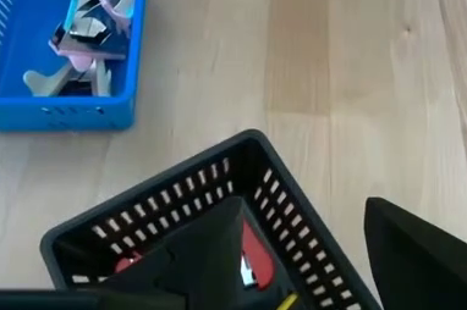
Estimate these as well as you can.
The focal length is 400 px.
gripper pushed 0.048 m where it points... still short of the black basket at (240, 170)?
Yes.
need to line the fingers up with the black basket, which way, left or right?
Left.
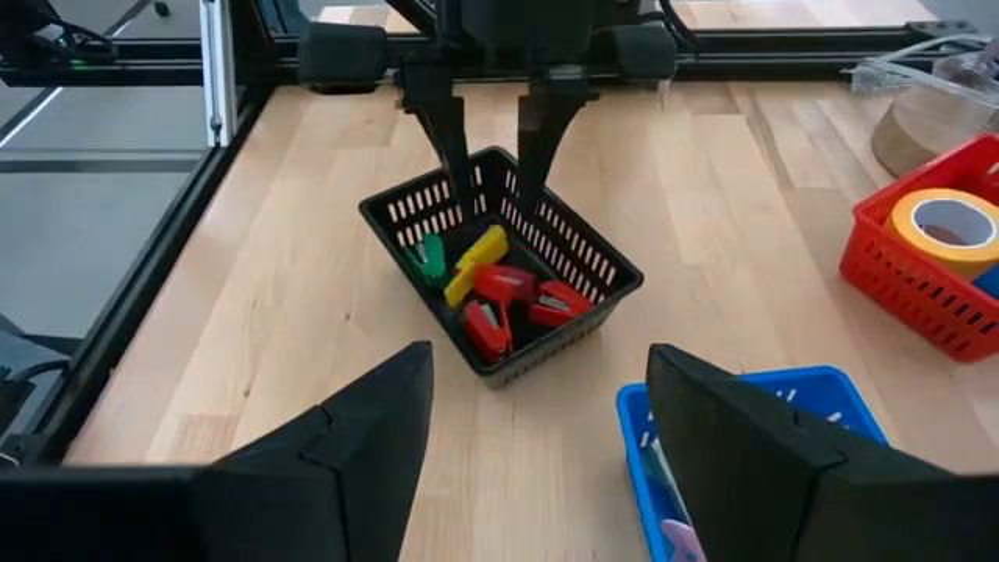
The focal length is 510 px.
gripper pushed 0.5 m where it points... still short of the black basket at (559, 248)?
No.
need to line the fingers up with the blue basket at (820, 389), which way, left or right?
Right.
